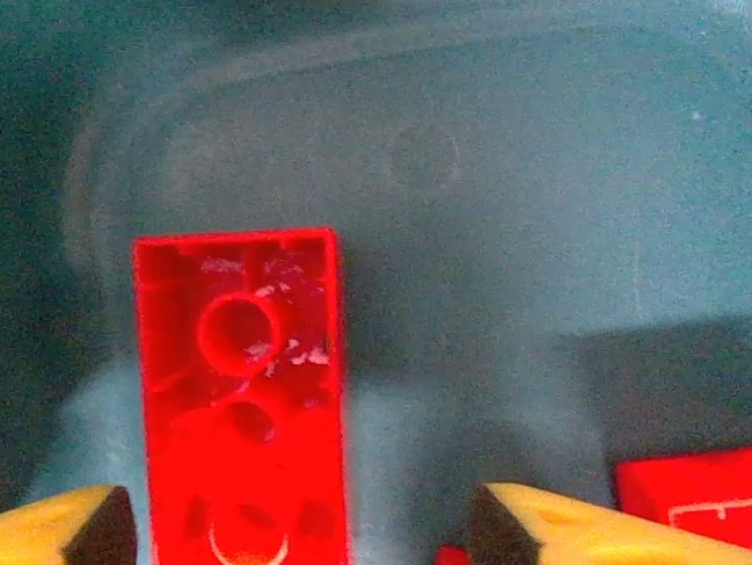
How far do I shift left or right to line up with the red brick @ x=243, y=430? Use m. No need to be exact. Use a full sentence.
The left-right offset of the red brick @ x=243, y=430 with respect to the end effector is 0.01 m left.
